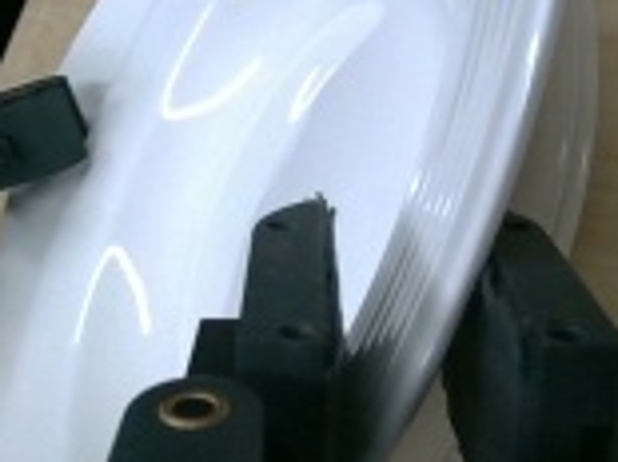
- Report the depth value at pixel (548, 300).
- 3.1 inches.
- Which sits closer to the camera, pixel (117, 45) or the plate at (309, 37), in this frame?
- The plate at (309, 37).
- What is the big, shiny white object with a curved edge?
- It is a white plate.
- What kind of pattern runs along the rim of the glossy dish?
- The rim has a pattern of fine parallel ridges that follow its curve.
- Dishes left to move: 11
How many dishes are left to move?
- There are 11 dishes left to move.
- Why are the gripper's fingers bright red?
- They aren't red; the gripper's fingers are black.
